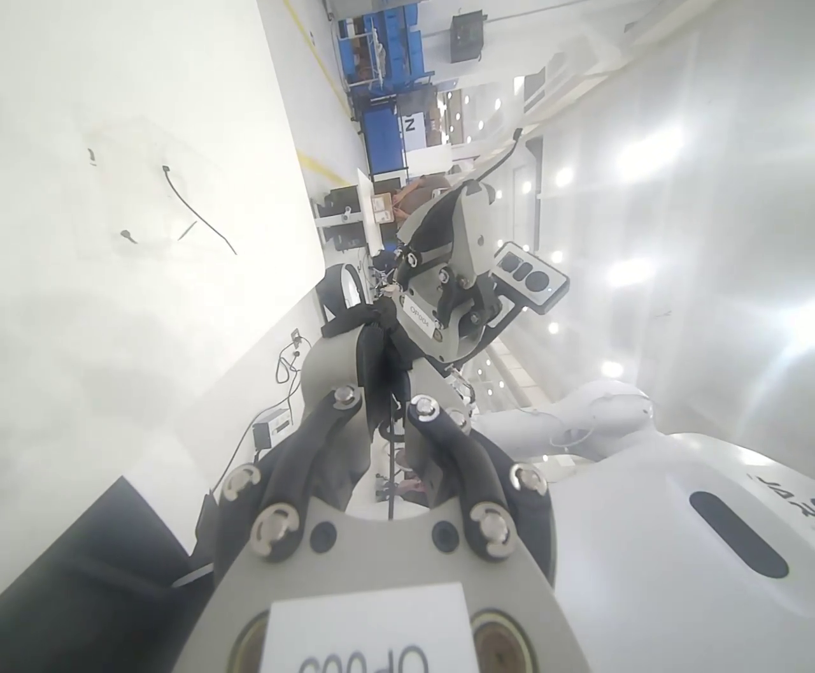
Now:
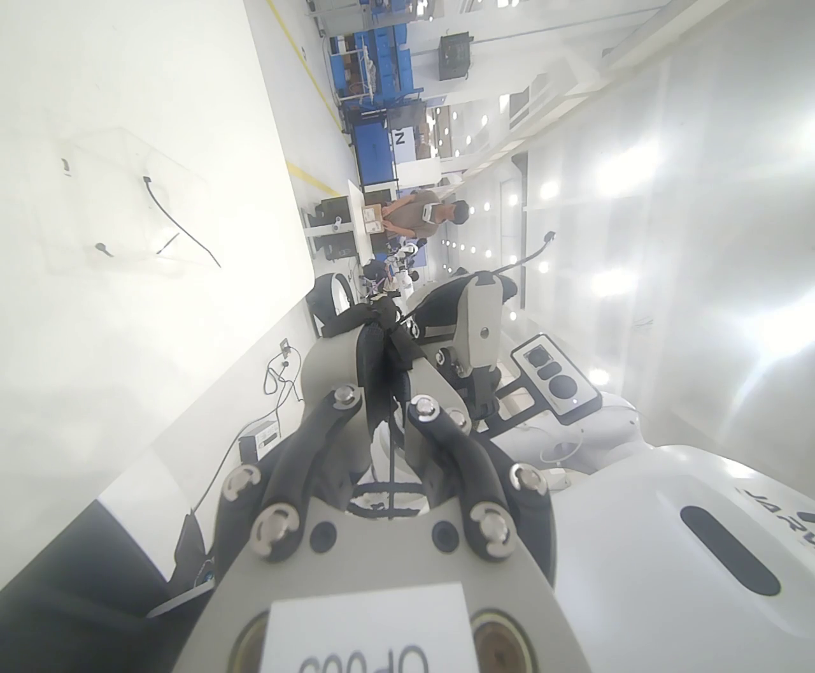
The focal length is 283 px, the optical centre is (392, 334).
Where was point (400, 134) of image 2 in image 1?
[410, 120]
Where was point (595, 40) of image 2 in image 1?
[617, 15]
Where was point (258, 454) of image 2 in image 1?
[271, 441]
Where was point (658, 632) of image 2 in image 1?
[662, 610]
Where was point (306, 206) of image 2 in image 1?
[316, 196]
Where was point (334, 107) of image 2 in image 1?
[343, 93]
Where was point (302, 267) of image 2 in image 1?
[312, 256]
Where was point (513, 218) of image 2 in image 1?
[526, 207]
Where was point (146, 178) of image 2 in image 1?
[165, 167]
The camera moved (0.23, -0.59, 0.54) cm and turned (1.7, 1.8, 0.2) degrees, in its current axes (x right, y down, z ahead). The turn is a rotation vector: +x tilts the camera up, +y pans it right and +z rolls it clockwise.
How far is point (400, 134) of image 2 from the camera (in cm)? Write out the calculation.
Same point in image 1: (410, 120)
Lens distortion: small
Without the rotation = (410, 120) rotated by (-1.7, -1.8, -0.2) degrees = (400, 133)
Disparity in y = 133 - 134 = -1 px, too small to triangulate
Estimated depth ~ 535.3 cm
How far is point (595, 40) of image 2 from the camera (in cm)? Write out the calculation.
Same point in image 1: (617, 15)
Lens distortion: small
Without the rotation = (617, 15) rotated by (-1.7, -1.8, -0.2) degrees = (595, 40)
Disparity in x = 595 - 595 = 0 px, too small to triangulate
Estimated depth ~ 392.0 cm
